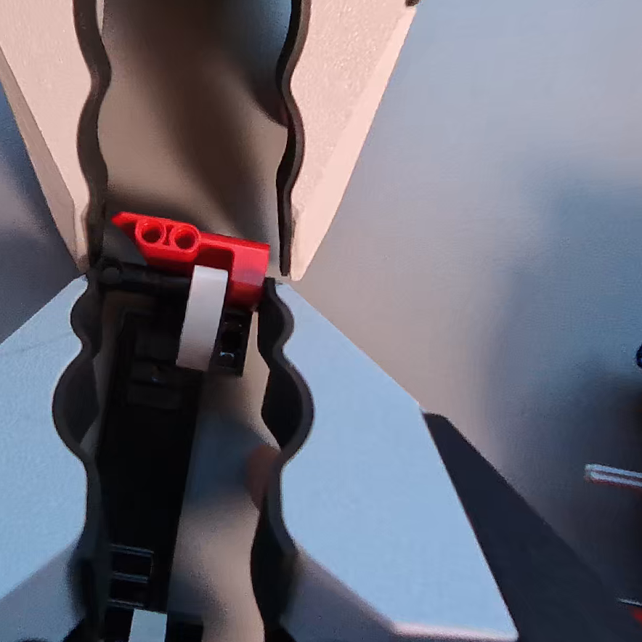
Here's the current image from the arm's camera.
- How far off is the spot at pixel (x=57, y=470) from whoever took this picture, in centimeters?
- Roughly 7.4 centimeters.
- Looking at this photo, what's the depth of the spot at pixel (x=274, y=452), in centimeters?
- Roughly 15.1 centimeters.
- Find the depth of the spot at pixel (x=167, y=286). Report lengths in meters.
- Roughly 0.136 meters.
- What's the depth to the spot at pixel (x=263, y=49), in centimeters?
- Roughly 17.4 centimeters.
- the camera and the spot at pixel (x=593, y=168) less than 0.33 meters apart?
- Yes.
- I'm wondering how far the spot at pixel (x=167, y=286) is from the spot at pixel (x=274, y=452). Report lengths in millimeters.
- Roughly 51 millimeters.
